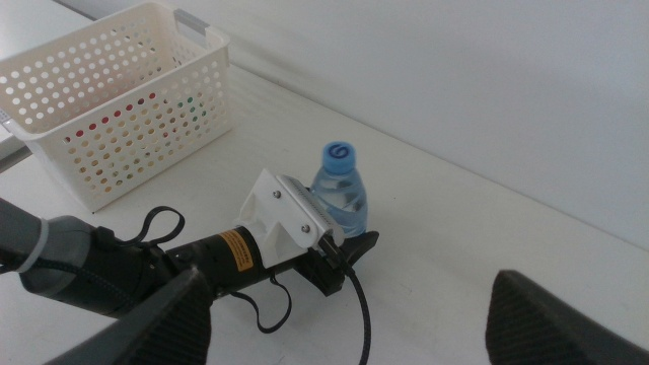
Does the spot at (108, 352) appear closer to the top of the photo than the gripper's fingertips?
no
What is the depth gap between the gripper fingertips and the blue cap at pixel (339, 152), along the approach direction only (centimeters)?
30.5 centimeters
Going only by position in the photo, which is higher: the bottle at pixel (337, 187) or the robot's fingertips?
the bottle at pixel (337, 187)
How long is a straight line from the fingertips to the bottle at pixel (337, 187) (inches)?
12.1 inches
